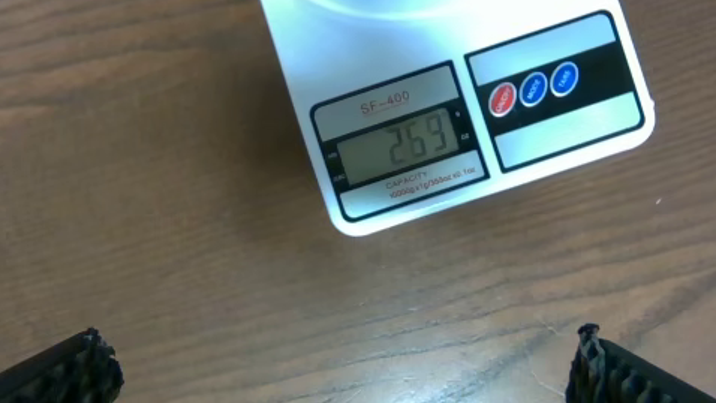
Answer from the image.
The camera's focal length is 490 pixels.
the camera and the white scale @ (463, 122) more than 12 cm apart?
yes
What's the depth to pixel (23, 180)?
~24.2 cm
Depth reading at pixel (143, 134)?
~24.2 cm
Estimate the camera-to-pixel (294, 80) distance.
~21.8 cm
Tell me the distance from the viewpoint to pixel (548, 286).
~22.6 cm
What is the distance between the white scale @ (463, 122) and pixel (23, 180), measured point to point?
~22.1 cm
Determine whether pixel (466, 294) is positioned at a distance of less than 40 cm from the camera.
yes
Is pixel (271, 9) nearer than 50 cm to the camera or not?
yes
